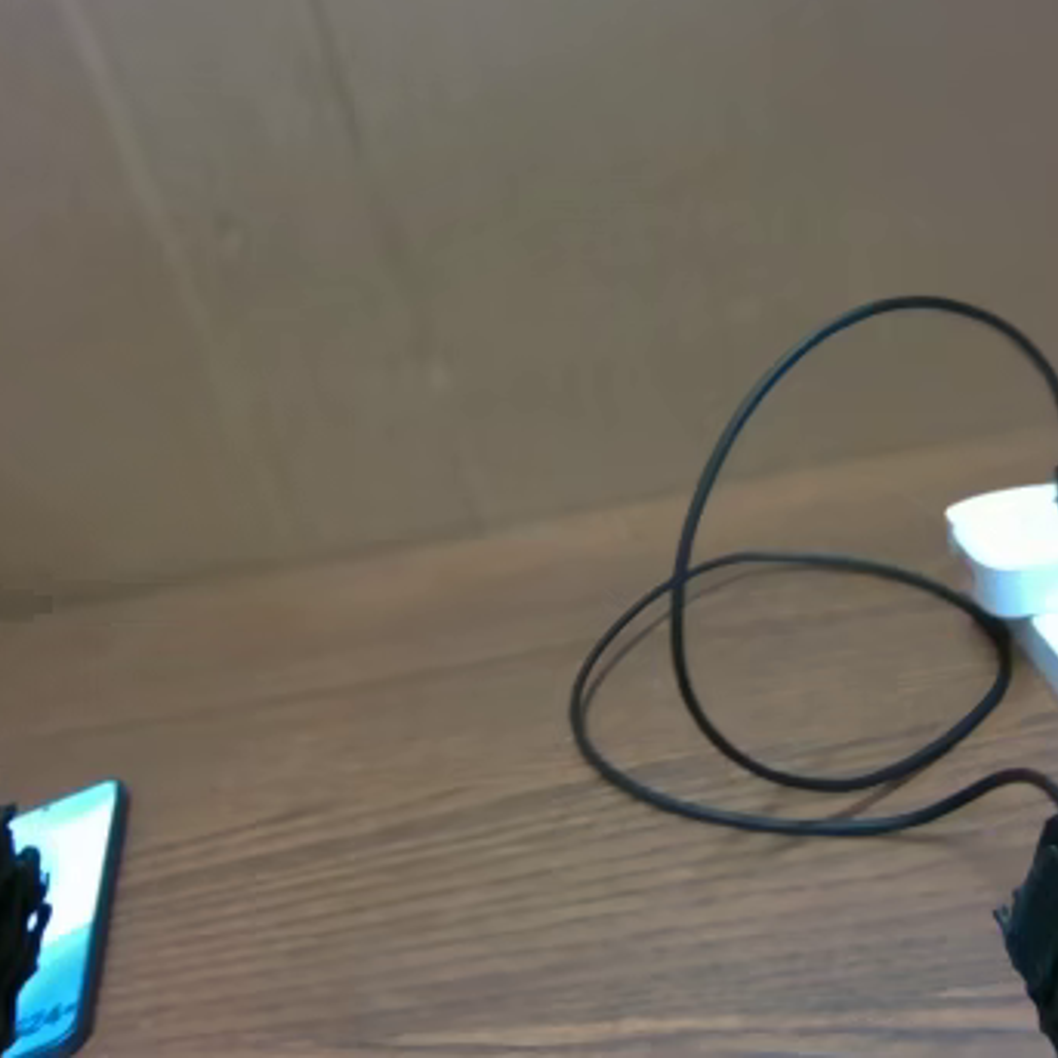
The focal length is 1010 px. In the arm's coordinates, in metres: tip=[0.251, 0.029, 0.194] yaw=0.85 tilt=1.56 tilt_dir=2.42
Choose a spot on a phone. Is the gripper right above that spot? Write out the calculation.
Phone: at (75, 828)
Where the gripper would land: below the image
Error right in the image ~ -0.280 m
Error up in the image ~ 0.282 m
Image right, in the arm's axes = (cos(yaw), sin(yaw)) = (cos(0.85), sin(0.85)) = (0.660, 0.751)
Image up, in the arm's axes = (-sin(yaw), cos(yaw)) = (-0.751, 0.660)
Move = error right * image right + error up * image up = -0.280 * (0.660, 0.751) + 0.282 * (-0.751, 0.660) = (-0.397, -0.024) m
Target = tip + move = (0.251, 0.029) + (-0.397, -0.024) = (-0.146, 0.005) m
Distance to move = sqrt((-0.397)**2 + (-0.024)**2) = 0.398 m
Lined up (within 0.02 m)? 0.398 >= 0.02, so no
